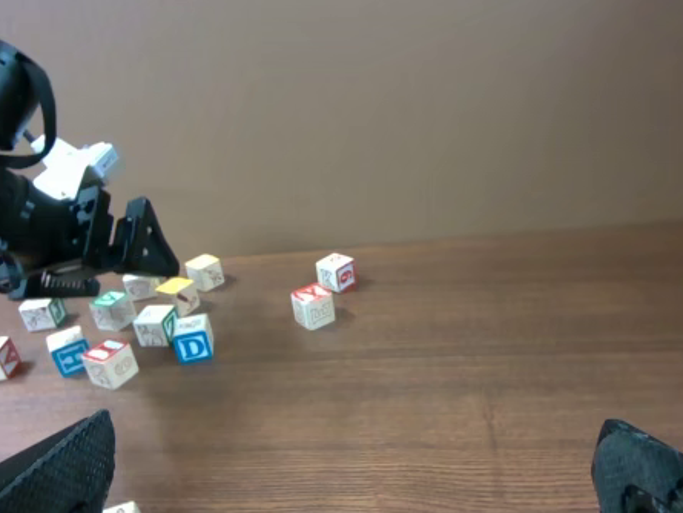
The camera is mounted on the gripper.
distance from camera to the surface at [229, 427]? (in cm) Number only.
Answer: 36.6
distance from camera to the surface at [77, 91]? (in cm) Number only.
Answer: 57.9
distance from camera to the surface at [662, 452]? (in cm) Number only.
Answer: 7.5
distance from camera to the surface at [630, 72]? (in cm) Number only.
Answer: 52.8
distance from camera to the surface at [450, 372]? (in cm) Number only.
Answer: 38.9
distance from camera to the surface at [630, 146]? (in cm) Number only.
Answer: 56.1
